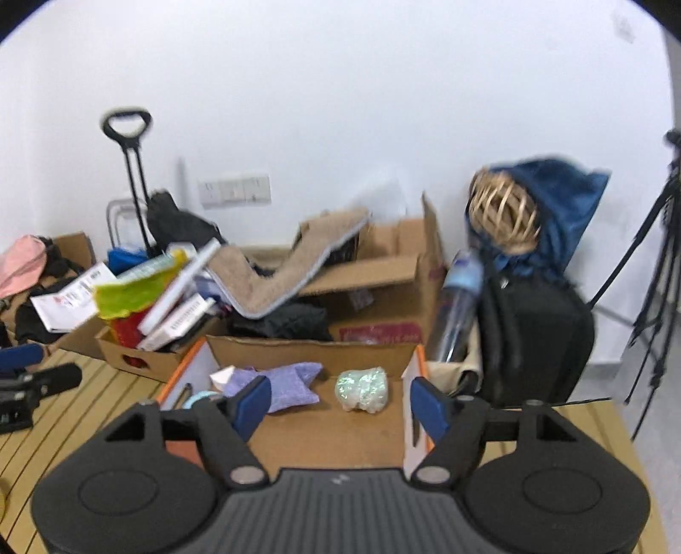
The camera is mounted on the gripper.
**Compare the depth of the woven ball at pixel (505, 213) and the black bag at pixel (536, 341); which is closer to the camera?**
The black bag.

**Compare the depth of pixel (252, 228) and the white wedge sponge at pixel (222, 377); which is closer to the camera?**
The white wedge sponge at pixel (222, 377).

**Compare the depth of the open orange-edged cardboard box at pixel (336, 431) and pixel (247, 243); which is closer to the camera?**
The open orange-edged cardboard box at pixel (336, 431).

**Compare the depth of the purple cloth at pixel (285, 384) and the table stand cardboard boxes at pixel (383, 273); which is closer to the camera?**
The purple cloth.

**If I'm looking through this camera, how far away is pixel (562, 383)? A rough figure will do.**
57 centimeters.

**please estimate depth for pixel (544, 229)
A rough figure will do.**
60 centimeters.

